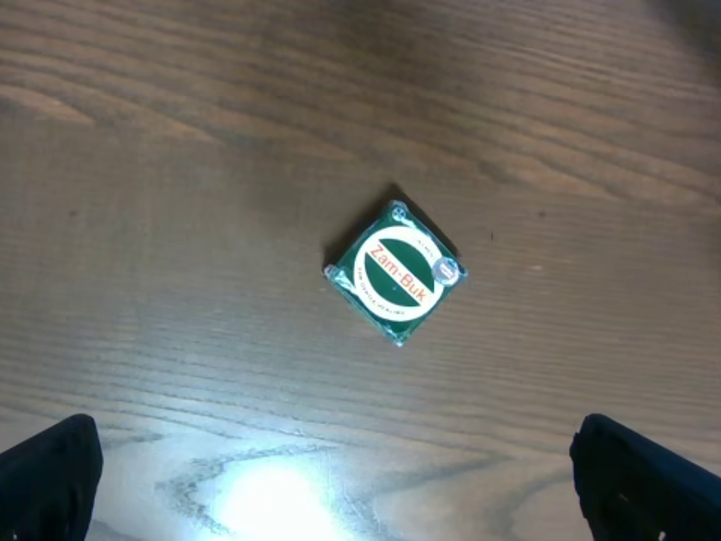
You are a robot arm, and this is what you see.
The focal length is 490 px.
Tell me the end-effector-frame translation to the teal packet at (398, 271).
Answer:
right by 3.8 cm, down by 5.5 cm, forward by 19.0 cm
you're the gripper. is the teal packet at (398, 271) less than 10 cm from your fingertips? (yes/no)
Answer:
no
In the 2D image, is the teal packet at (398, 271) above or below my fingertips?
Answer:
above
